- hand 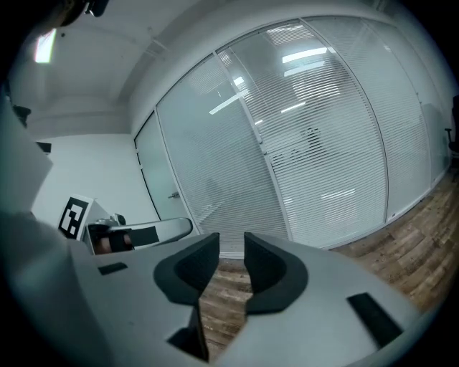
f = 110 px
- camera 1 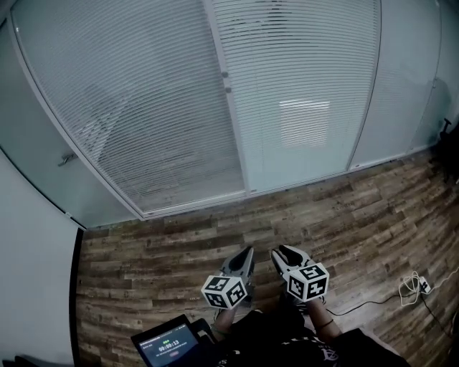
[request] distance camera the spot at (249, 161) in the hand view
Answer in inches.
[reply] Estimated at 39.5 inches.
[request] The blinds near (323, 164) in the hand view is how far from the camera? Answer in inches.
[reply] 29.5 inches from the camera.
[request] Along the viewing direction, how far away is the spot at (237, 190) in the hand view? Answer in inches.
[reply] The camera is 44.0 inches from the spot at (237, 190) in the hand view.
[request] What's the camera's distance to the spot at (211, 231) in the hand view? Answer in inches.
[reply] Maybe 55.4 inches.
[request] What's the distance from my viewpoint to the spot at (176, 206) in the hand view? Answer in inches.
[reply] Roughly 65.1 inches from the viewpoint.
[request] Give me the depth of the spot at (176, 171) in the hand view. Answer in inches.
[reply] The spot at (176, 171) in the hand view sits about 56.2 inches away.
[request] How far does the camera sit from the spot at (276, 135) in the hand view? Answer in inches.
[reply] Depth: 33.8 inches.
